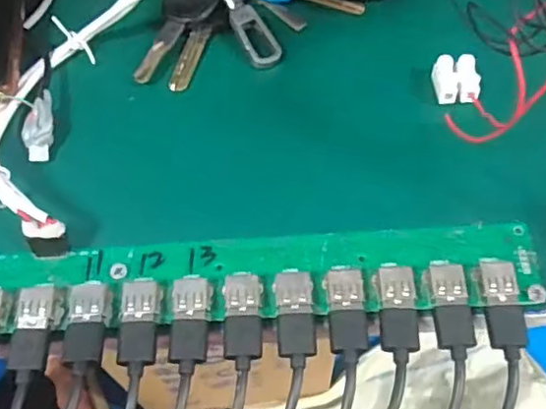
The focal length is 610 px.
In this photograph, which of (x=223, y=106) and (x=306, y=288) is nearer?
(x=306, y=288)

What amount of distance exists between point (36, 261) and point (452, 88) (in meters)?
0.199

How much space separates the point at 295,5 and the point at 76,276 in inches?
7.08

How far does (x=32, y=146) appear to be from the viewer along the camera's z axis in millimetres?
273

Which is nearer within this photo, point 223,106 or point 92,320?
point 92,320

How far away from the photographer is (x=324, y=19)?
322 mm

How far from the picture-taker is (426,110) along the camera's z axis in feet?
0.961

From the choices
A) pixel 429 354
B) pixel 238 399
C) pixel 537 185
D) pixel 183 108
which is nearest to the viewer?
pixel 238 399

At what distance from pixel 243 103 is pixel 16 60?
0.109m

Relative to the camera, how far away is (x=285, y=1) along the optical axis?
12.80 inches

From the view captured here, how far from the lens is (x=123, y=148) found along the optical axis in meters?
0.285

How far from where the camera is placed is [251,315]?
0.229m

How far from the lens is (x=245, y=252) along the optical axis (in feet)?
0.820

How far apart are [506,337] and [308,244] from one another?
0.275 ft

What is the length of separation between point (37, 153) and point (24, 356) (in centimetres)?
9.5

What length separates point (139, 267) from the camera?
246 mm

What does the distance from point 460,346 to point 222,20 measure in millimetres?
194

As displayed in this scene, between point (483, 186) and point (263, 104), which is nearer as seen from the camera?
point (483, 186)

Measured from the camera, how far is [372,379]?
0.916 meters

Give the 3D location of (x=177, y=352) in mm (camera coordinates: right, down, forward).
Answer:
(-35, 55, 221)

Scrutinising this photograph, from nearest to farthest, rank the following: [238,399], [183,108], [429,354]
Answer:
1. [238,399]
2. [183,108]
3. [429,354]

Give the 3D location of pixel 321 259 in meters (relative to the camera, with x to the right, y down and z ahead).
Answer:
(0.020, 0.022, 0.247)

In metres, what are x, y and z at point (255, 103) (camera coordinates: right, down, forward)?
(-0.009, -0.049, 0.301)
